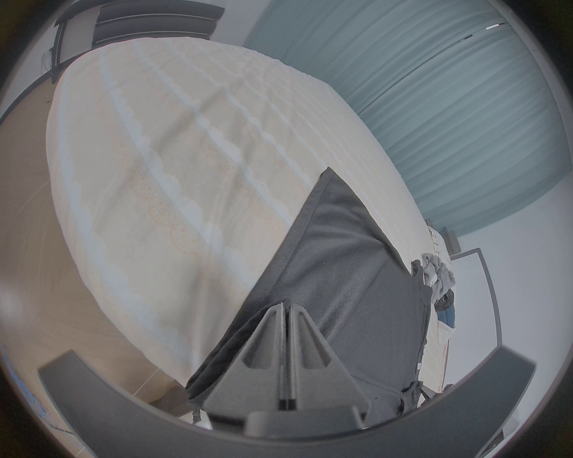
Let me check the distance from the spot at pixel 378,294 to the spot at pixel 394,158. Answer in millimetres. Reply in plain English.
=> Going straight from the spot at pixel 378,294 to the spot at pixel 394,158 covers 1563 mm.
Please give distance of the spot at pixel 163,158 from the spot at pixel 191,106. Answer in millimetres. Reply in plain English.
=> The distance separating the spot at pixel 163,158 and the spot at pixel 191,106 is roughly 92 mm.
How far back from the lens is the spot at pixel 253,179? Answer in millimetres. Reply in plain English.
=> In this image, the depth of the spot at pixel 253,179 is roughly 161 mm.
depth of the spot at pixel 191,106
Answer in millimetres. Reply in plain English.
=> Along the camera's viewing axis, the spot at pixel 191,106 is 139 mm out.
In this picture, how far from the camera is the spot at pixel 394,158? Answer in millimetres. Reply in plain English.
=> The distance from the camera to the spot at pixel 394,158 is 1226 mm.
